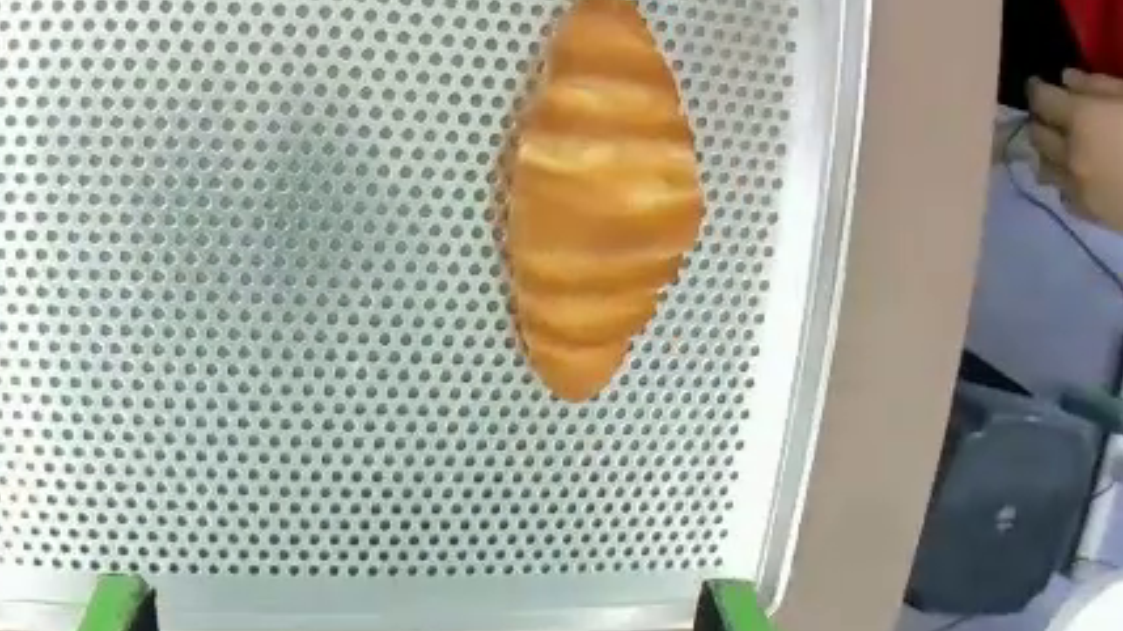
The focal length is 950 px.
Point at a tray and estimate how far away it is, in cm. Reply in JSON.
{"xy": [163, 210], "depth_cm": 33.4}
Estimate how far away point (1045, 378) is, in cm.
146.6
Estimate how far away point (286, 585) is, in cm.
37.6
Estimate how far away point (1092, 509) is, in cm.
149.9
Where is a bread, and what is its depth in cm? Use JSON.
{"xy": [600, 192], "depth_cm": 30.7}
